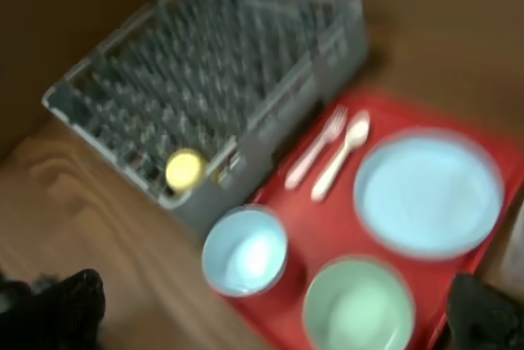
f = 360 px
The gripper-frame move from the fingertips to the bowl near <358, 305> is 10.1 centimeters right, 27.7 centimeters down and 25.3 centimeters forward.
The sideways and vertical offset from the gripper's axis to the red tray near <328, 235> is 7.3 centimeters right and 24.0 centimeters down.
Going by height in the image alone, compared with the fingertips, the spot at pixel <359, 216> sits higher.
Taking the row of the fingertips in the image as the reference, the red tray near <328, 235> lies above it.
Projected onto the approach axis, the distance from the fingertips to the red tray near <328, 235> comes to 34.3 centimeters.
